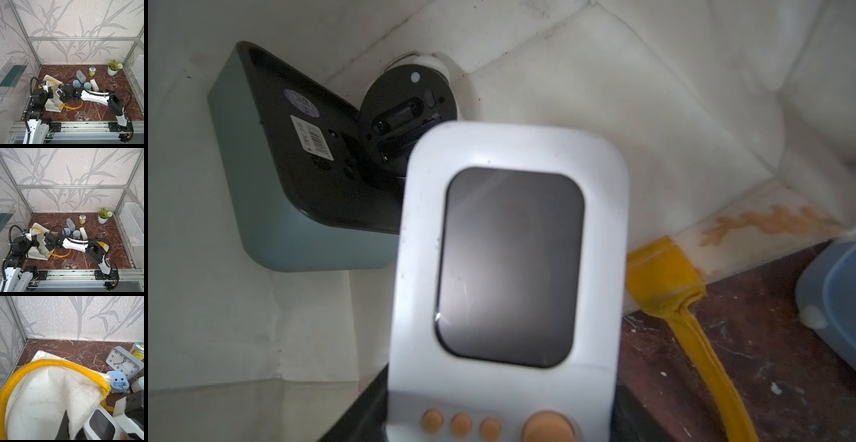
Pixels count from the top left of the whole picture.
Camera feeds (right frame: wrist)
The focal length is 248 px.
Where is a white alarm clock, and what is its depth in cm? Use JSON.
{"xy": [512, 266], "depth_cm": 7.2}
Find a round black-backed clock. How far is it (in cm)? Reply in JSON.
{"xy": [408, 110], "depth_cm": 18.6}
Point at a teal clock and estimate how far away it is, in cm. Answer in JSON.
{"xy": [263, 214], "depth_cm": 13.3}
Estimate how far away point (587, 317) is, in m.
0.069
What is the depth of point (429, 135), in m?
0.073
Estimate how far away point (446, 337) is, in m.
0.072
